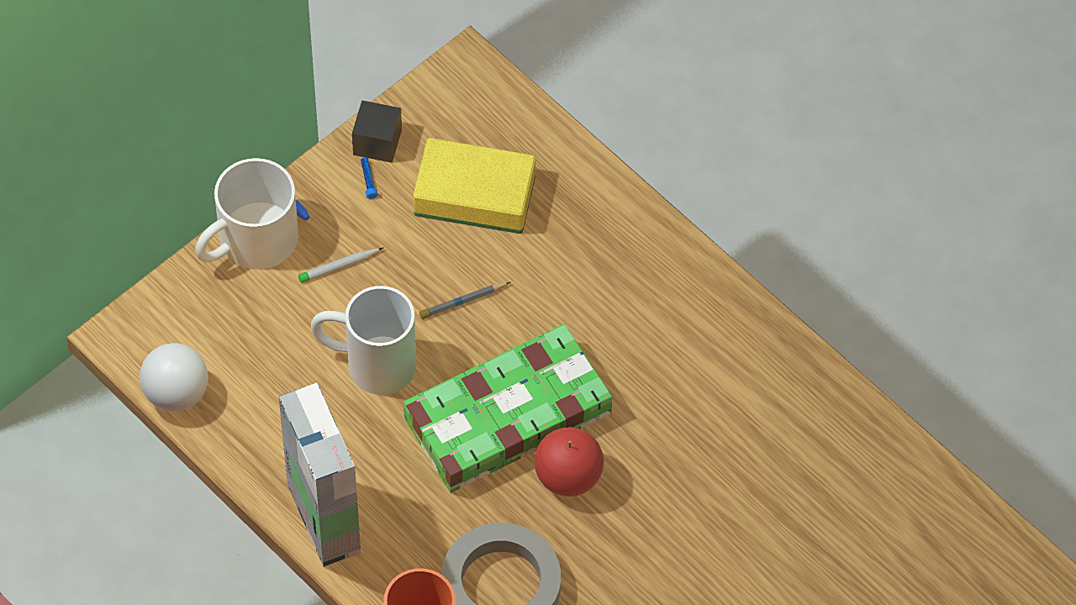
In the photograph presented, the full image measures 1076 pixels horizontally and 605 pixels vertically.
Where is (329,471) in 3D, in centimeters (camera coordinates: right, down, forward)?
(-19.2, 15.6, 365.1)

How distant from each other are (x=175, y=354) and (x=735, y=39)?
48.02 inches

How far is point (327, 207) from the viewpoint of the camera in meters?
4.01

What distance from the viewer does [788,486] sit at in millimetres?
3851

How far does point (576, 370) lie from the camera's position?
12.709 ft

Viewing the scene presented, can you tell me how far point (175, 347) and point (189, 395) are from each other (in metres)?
0.05

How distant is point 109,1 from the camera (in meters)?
4.14

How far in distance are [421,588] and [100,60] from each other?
0.79 meters

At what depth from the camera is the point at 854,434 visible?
12.732 feet

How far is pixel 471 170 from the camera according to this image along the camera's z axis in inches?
156.93

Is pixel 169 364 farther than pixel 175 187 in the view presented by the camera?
No

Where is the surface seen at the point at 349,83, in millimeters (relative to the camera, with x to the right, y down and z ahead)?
(-229, -266, 4807)

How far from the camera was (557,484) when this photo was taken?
3804 mm

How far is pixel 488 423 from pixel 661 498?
183mm

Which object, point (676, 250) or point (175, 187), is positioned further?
point (175, 187)

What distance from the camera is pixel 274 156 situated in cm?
465.0

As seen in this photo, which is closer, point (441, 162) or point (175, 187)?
point (441, 162)

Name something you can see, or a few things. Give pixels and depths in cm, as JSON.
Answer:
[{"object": "mug", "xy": [253, 216], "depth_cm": 399.7}]
